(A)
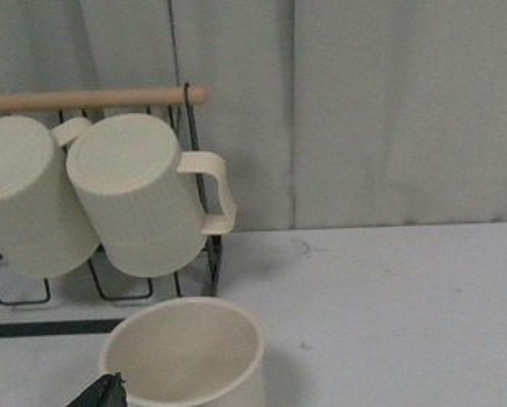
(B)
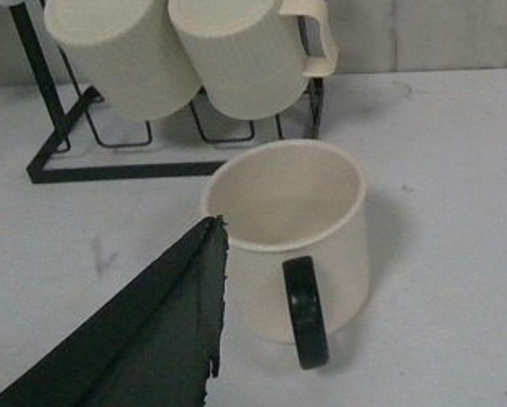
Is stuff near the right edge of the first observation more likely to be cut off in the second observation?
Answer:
yes
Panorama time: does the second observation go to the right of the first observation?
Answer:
no
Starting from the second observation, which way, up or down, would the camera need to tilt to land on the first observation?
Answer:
up
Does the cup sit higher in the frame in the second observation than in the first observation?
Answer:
yes
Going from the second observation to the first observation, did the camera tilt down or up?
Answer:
up
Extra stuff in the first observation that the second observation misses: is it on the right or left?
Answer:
right
